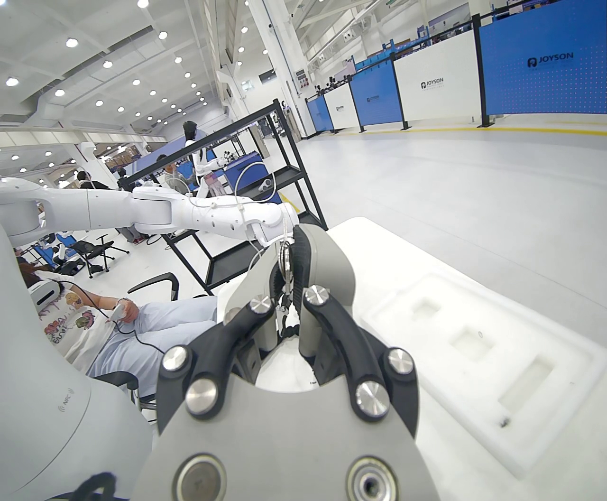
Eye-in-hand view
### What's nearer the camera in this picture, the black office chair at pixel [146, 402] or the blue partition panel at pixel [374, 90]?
black office chair

